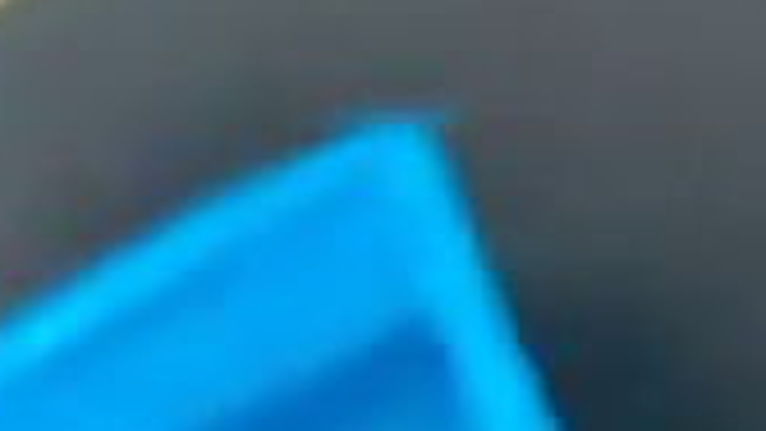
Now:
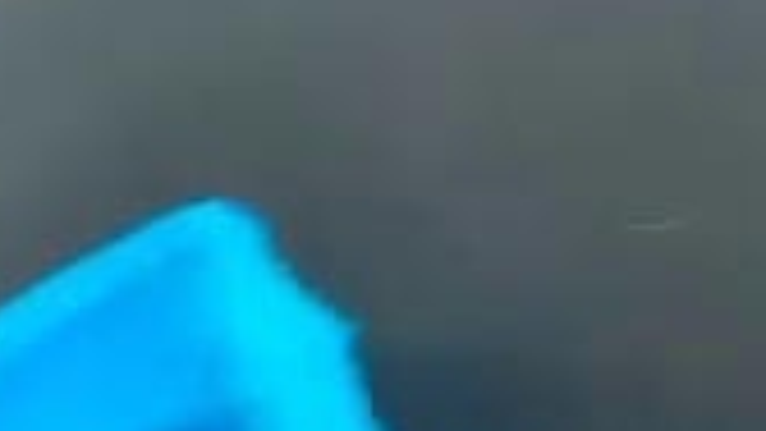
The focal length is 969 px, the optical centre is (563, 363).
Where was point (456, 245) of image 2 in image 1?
[576, 204]
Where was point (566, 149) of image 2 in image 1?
[678, 118]
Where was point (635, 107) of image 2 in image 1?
[741, 82]
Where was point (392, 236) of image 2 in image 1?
[513, 195]
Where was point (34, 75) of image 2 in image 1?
[135, 44]
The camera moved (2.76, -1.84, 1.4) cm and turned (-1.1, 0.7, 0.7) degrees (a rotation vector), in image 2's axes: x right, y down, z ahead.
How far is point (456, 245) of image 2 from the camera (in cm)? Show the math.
In image 1: (576, 204)
Lens distortion: small
With the camera's turn undone = (576, 204) rotated by (1.1, -0.7, -0.7) degrees = (562, 185)
Shift in x = 562 − 456 = 106 px
Pixels from centre = 562 − 563 = -1 px
Depth = (focal length × move right − pixels from centre × move ahead) / shift = (969 × 2.76 − (-1) × 1.4) / 106 = (2674.44 − (-1.4)) / 106 = 2675.84 / 106 = 25.2 cm
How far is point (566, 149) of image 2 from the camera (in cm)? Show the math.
In image 1: (678, 118)
Lens distortion: too large to triangulate
Depth by eye ≈ 25.2 cm
